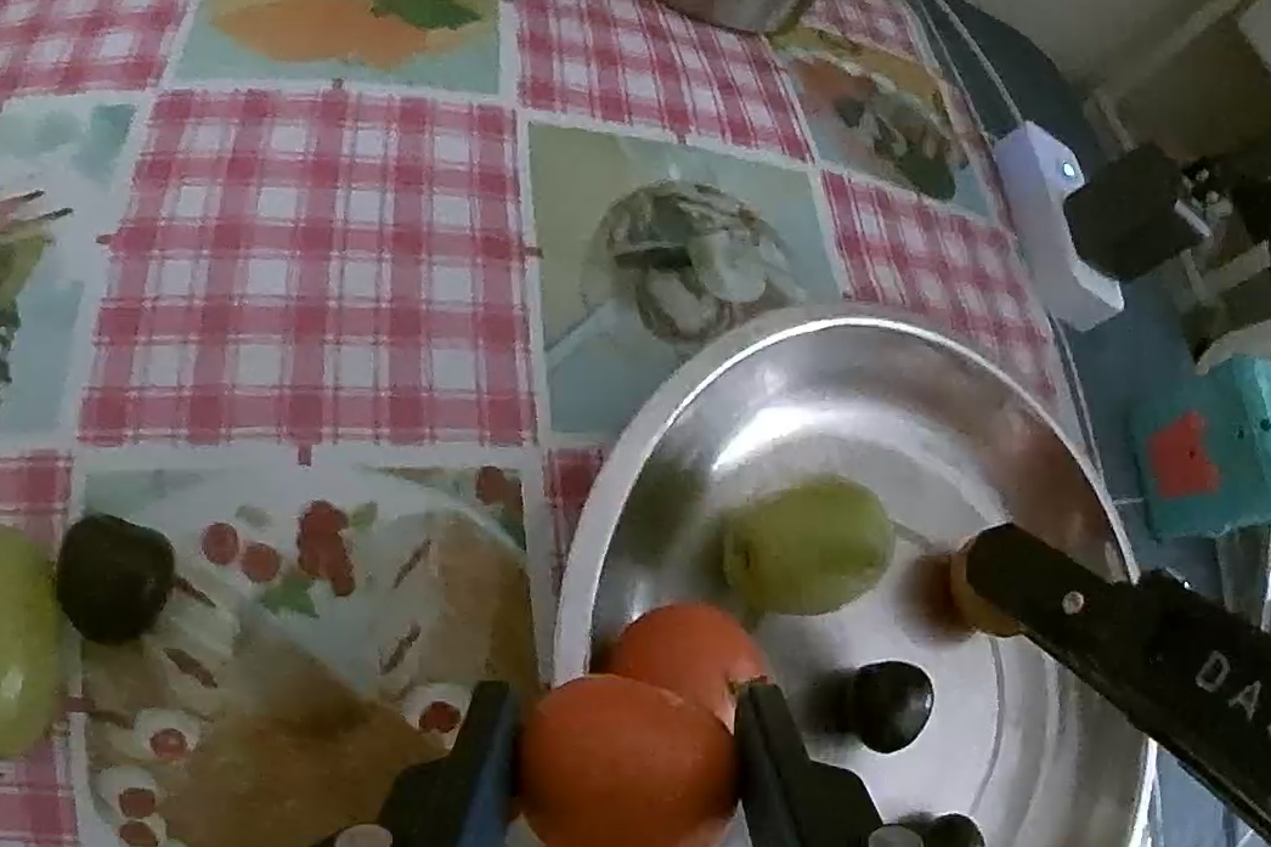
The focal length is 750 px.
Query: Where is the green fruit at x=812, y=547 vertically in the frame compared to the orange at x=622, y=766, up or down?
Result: up
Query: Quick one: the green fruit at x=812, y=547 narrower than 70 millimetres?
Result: yes
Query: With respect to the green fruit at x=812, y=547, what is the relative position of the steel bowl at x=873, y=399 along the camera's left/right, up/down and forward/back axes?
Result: right by 35 millimetres, up by 46 millimetres, forward by 52 millimetres
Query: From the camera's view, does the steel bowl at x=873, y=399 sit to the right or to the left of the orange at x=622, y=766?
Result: right
